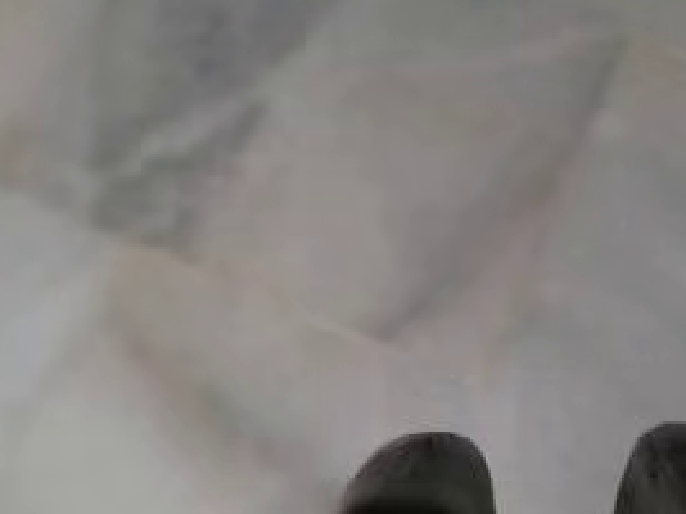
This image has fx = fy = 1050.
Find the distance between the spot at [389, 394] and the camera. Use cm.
65.7 centimetres
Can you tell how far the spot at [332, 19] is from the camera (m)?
0.712 metres
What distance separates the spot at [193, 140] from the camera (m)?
0.723 metres
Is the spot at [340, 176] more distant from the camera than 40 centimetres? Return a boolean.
True
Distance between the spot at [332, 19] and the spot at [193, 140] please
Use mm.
119 millimetres
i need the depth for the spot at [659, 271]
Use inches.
24.7 inches
